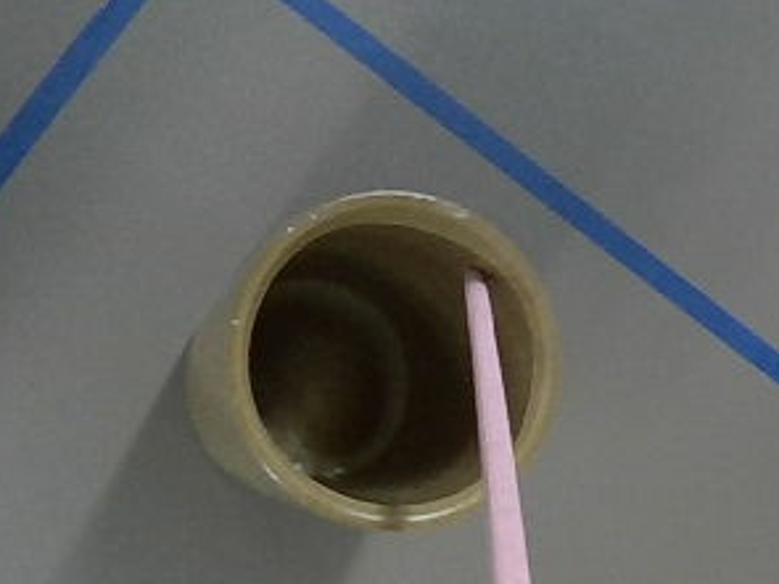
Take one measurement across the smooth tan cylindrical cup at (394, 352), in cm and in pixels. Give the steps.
Physical size: about 8.7 cm
Edges: (259, 488), (506, 241)
Apparent size = sqrt((506 - 259)^2 + (488 - 241)^2) = 349 px
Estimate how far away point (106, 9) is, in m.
0.400
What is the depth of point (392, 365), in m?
0.413
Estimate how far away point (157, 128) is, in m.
0.403
